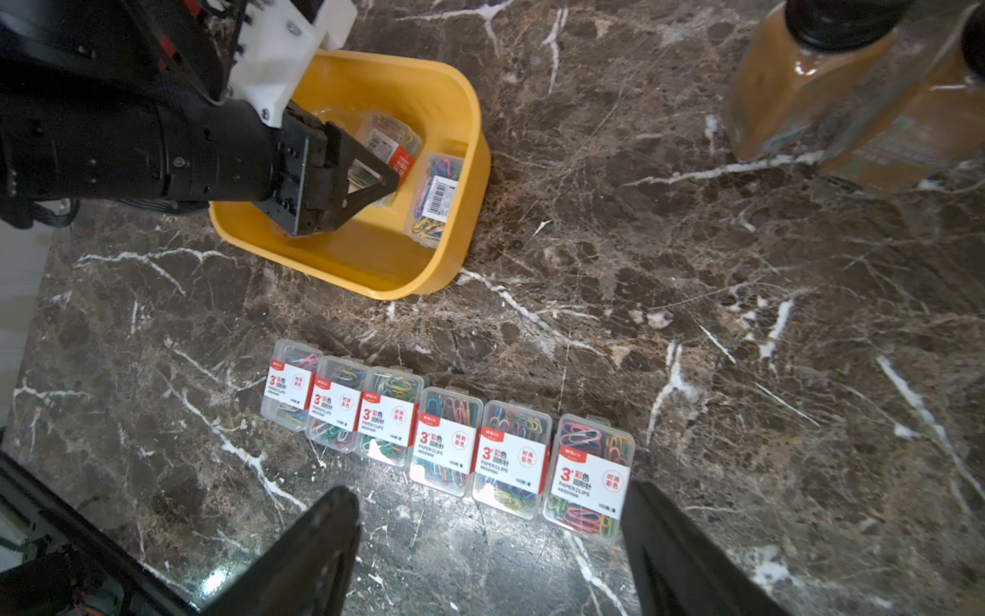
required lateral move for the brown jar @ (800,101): right
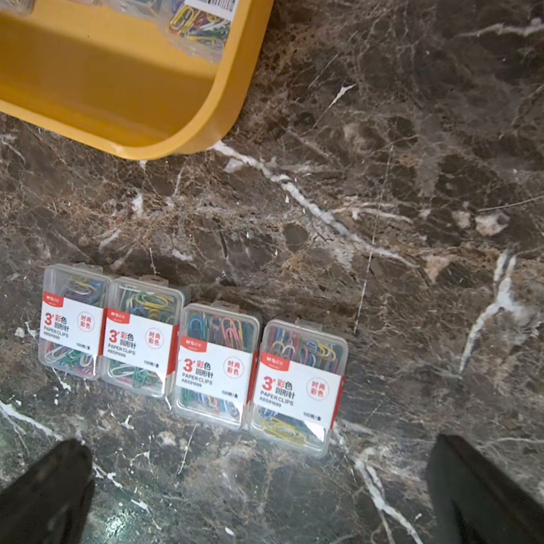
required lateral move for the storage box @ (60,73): left
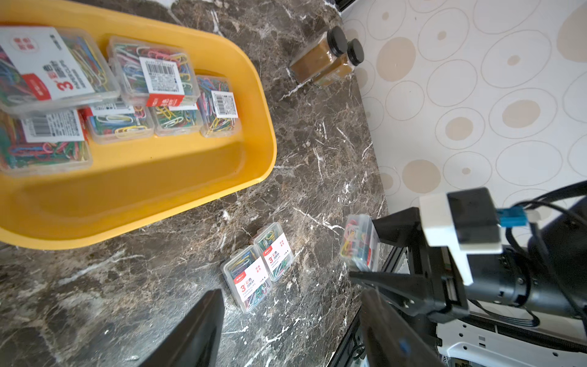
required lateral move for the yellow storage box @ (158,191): left
